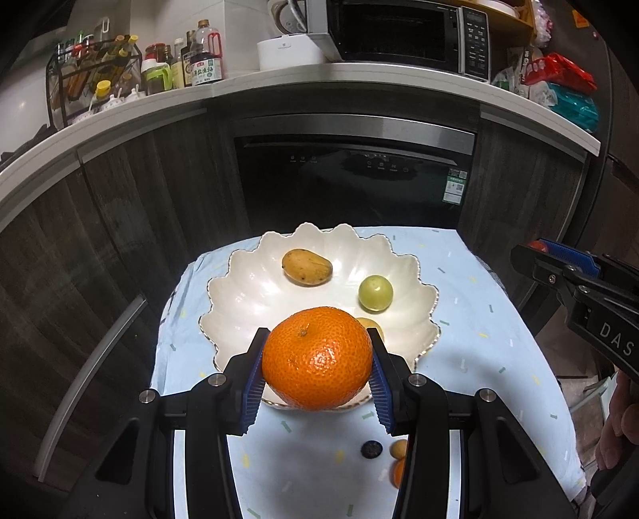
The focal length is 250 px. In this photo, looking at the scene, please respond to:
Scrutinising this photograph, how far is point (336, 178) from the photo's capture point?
1.822 ft

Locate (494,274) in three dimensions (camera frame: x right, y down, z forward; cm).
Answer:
(33.2, 0.5, 37.1)

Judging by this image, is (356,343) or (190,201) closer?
(356,343)

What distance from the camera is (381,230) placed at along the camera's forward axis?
480mm

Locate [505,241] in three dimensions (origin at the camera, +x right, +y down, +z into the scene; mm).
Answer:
(477, -76, 480)

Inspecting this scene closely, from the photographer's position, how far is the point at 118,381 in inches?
14.86

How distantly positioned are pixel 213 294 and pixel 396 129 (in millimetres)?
456

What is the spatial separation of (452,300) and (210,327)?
343 mm

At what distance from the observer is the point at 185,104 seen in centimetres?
40.4

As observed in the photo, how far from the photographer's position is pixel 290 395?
3.15 inches

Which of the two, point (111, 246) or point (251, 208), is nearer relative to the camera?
point (111, 246)

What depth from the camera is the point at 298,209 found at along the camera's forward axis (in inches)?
25.70

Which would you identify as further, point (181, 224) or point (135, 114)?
point (181, 224)

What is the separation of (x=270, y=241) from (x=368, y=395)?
0.260m

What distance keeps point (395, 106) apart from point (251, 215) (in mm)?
511

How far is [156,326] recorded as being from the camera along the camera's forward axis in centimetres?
49.6

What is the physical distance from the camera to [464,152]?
399mm

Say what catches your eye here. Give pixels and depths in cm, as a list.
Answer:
- pale blue tablecloth (479, 319): 30.4 cm
- scalloped white bowl (256, 280): 35.2 cm
